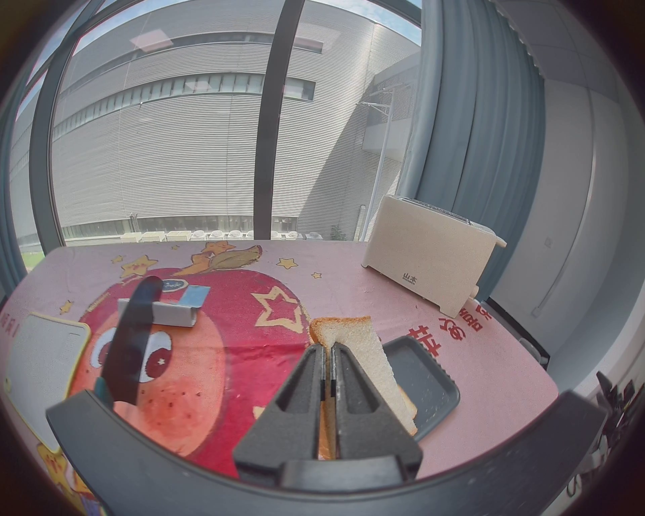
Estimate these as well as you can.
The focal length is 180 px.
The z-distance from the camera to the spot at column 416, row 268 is 0.300 m.
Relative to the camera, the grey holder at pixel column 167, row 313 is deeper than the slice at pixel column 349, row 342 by 0.076 m.
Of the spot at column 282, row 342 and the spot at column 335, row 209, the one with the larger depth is the spot at column 335, row 209.
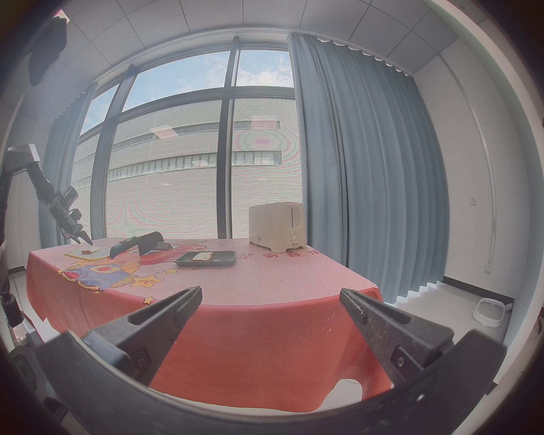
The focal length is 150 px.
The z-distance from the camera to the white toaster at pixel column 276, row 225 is 0.469 m.
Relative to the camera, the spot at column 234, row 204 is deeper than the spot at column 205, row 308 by 0.918 m.
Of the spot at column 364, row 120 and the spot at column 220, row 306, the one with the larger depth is the spot at column 364, row 120.
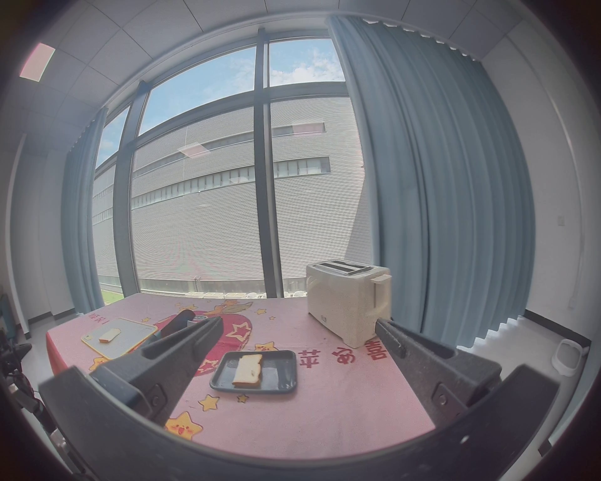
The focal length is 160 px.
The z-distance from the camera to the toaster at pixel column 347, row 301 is 0.328 m.
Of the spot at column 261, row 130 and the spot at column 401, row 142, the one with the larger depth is the spot at column 261, row 130.
